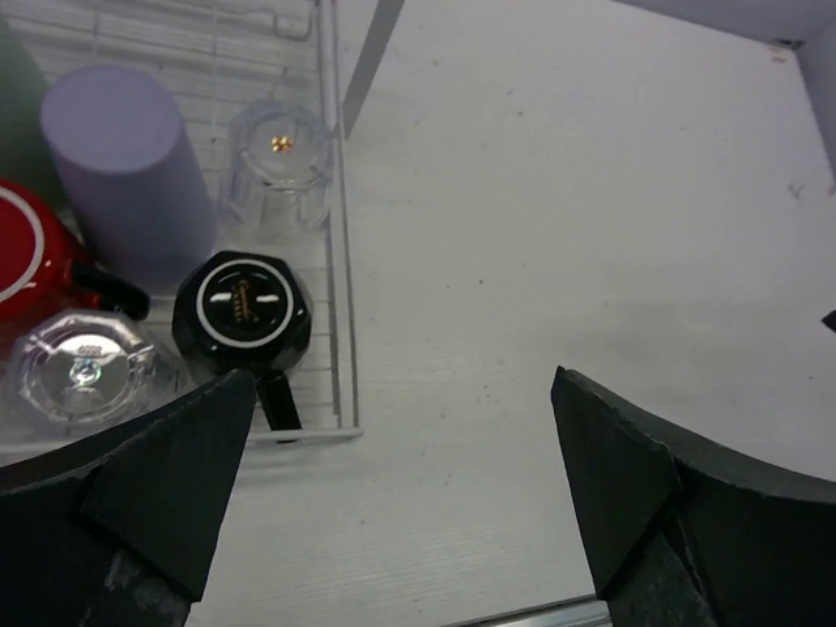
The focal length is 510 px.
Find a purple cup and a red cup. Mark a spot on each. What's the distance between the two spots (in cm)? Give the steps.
Purple cup: pixel (114, 131), depth ≈ 24.6 cm
Red cup: pixel (50, 274), depth ≈ 25.8 cm
Difference in the image plane ≈ 8.0 cm
Depth difference = 25.8 - 24.6 = 1.2 cm
Total distance = sqrt(difference in the image plane^2 + depth difference^2) = sqrt(8.0^2 + 1.2^2) = 8.1 cm
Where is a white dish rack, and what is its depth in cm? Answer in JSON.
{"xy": [225, 55], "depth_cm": 46.5}
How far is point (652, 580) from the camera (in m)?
0.090
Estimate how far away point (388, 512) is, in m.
0.406
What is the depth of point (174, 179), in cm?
26.9
